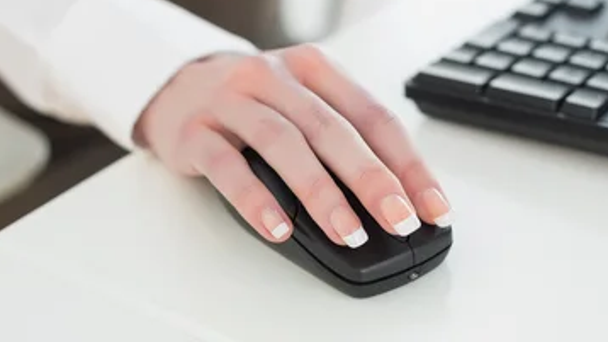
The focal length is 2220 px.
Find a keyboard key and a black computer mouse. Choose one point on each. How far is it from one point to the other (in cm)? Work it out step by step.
Keyboard key: pixel (529, 92), depth ~ 97.3 cm
Black computer mouse: pixel (347, 261), depth ~ 87.3 cm
Offset across the image ~ 10.0 cm
Depth offset = 97.3 - 87.3 = 10.0 cm
Total distance = sqrt(offset across the image**2 + depth offset**2) = sqrt(10.0**2 + 10.0**2) = 14.1 cm
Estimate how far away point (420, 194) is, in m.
0.901
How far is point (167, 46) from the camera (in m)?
1.017
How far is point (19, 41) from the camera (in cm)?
106.7
